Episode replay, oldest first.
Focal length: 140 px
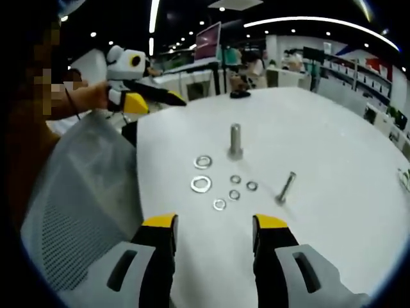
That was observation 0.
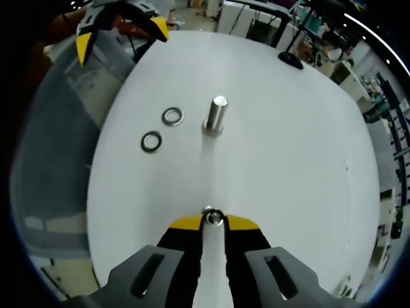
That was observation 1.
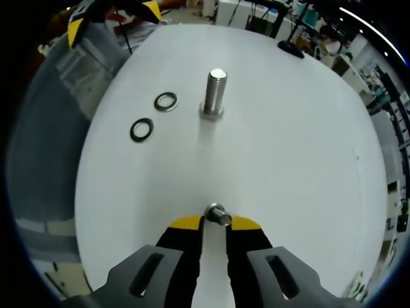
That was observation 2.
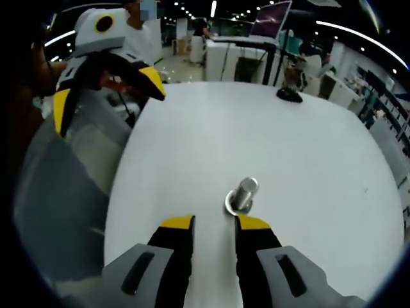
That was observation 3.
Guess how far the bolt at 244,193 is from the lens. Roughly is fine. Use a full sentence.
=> Seen from the camera, the bolt at 244,193 lies at a depth of 0.12 m.
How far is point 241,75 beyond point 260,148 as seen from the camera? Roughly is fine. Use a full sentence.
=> Point 241,75 sits deeper in the scene than point 260,148, by 1.43 m.
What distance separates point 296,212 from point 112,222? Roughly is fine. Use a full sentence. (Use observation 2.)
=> As the crow flies, point 296,212 to point 112,222 is 0.23 m.
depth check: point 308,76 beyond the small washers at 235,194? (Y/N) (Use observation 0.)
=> Y.
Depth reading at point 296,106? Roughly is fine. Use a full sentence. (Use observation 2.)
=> Relative to the camera, point 296,106 sits at a depth of 0.20 m.
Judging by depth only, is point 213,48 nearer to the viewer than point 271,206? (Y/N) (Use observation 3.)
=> N.
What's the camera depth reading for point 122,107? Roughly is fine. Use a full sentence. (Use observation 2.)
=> From where the picture was taken, point 122,107 is about 0.17 m away.
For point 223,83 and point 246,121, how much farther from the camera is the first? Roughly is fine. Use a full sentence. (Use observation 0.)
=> Along the optical axis, point 223,83 is offset behind point 246,121 by 1.58 m.
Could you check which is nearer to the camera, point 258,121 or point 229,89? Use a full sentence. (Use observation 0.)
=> Of the two, point 258,121 and point 229,89, the one nearest the camera is point 258,121.
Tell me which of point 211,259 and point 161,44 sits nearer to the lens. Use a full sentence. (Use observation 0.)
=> Between point 211,259 and point 161,44, the one that comes first in depth is point 211,259.
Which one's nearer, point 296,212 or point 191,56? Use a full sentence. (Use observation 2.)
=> Measured from the camera, the closer of point 296,212 and point 191,56 is point 296,212.
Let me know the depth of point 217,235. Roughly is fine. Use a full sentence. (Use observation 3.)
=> Point 217,235 appears at a camera distance of 0.15 m.
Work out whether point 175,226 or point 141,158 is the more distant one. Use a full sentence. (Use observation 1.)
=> Comparing point 141,158 and point 175,226, the more distant object is point 141,158.
